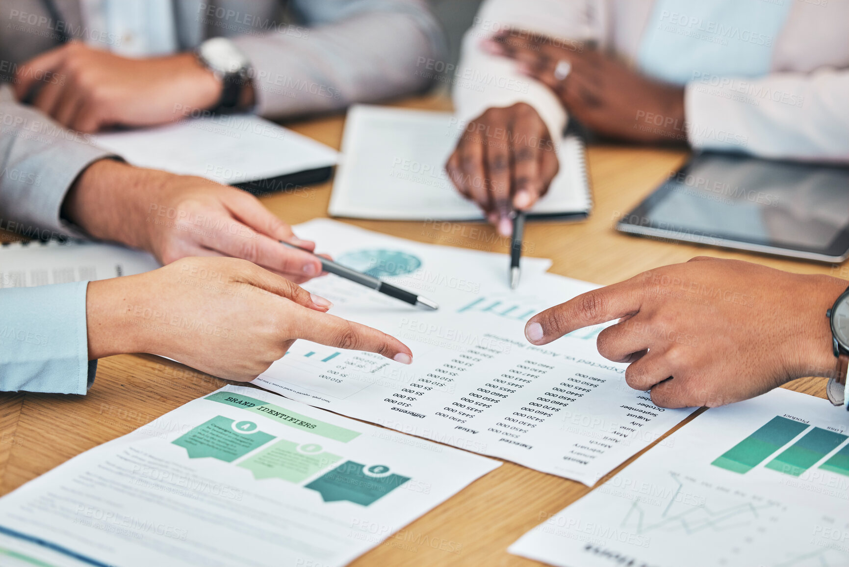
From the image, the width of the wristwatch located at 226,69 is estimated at 0.032 metres.
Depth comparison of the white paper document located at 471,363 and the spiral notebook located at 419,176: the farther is the spiral notebook.
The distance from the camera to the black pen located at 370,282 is 0.661 metres.
